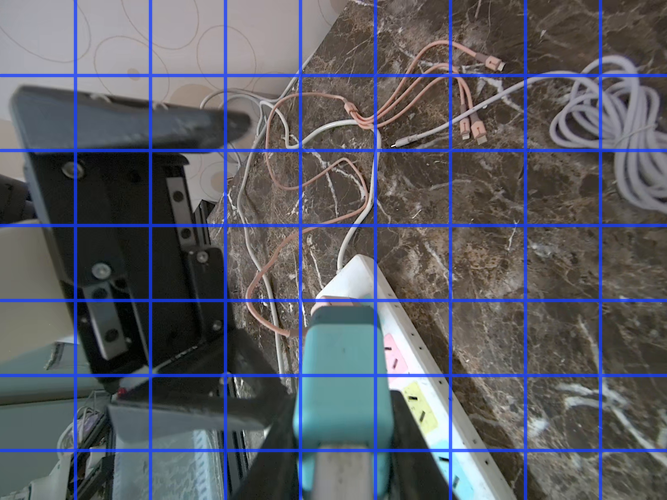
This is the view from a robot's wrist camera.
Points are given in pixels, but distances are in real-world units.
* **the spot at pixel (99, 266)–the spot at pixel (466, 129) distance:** 0.302 m
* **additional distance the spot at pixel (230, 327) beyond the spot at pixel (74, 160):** 0.059 m
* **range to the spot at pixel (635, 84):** 0.193 m
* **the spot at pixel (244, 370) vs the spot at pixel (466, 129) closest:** the spot at pixel (244, 370)
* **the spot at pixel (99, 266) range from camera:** 0.123 m
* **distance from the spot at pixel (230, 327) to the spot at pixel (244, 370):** 0.037 m
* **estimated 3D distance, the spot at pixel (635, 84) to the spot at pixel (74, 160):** 0.341 m
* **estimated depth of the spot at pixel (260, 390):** 0.122 m
